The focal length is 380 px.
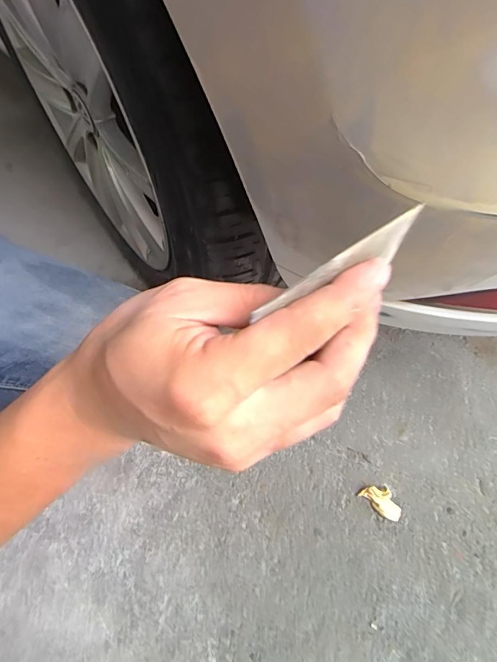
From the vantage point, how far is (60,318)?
333 mm

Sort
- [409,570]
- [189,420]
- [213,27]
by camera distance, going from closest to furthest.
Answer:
[189,420] < [213,27] < [409,570]

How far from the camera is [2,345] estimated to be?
32.0cm

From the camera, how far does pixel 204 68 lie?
6.91 inches

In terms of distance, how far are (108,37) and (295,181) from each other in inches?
7.44

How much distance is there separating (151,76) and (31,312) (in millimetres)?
212

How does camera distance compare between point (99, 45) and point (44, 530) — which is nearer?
point (99, 45)

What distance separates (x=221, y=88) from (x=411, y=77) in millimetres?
87

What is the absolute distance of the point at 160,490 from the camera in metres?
0.493

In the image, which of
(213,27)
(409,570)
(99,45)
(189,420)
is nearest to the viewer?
(189,420)

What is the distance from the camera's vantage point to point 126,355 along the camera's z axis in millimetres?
146

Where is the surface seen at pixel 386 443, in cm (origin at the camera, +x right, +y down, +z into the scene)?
(18.3, 15.0, 50.5)

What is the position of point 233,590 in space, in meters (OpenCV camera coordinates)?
(-0.017, 0.291, 0.426)

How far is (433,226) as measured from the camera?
0.166 meters

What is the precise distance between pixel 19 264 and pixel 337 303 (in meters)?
0.323

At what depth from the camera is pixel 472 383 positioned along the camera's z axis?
1.782ft

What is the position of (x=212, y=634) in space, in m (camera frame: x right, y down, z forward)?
(-0.038, 0.323, 0.406)

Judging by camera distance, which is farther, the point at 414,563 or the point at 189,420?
the point at 414,563

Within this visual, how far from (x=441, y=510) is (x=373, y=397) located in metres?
0.156

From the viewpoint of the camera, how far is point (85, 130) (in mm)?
503

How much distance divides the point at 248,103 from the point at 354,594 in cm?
47.4

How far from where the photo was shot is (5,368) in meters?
0.318

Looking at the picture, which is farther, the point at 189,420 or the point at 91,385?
the point at 91,385
